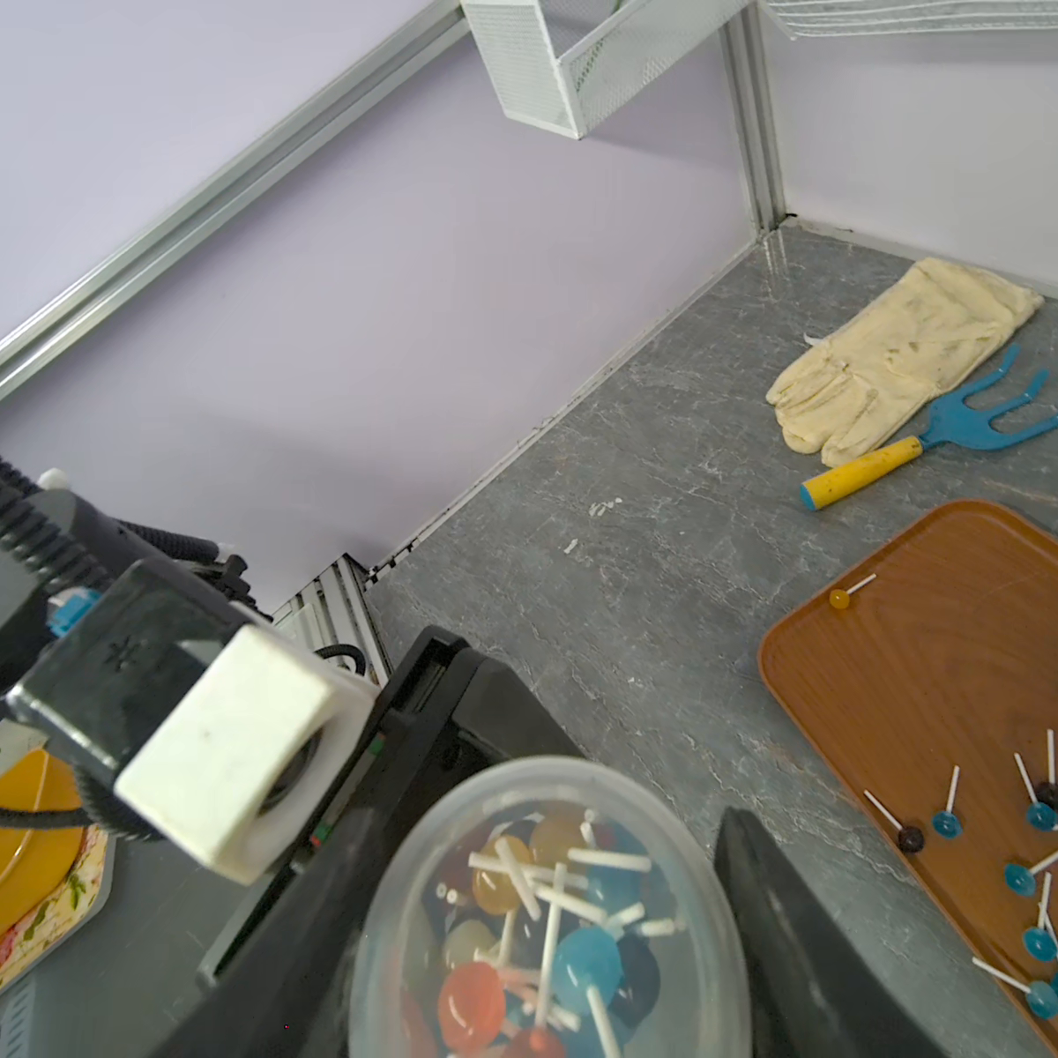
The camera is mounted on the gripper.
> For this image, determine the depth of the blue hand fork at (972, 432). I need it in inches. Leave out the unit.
19.7
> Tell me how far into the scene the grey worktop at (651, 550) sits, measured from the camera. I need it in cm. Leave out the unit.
58.1
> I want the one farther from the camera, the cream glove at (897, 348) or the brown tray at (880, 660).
cream glove
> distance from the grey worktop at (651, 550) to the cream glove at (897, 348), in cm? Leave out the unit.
30.0
